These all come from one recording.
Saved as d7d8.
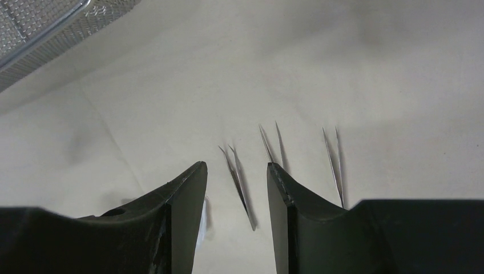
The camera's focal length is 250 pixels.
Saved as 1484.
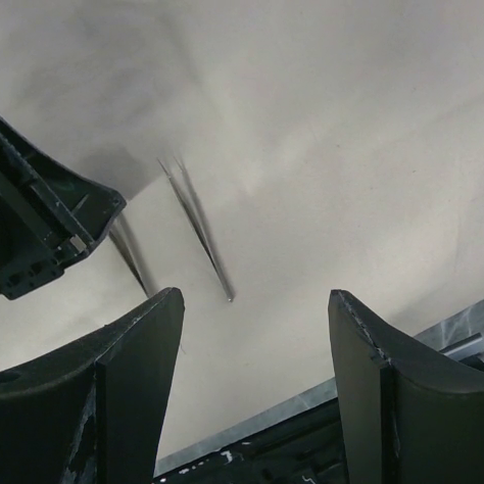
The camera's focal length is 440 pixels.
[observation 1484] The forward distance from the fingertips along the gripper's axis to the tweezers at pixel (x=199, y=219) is 14.8 cm.
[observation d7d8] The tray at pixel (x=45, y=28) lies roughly 18.8 cm from the fingertips.
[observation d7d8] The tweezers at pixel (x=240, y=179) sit 13.9 cm from the gripper's fingertips.
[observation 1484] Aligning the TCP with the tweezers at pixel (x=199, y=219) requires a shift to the left.
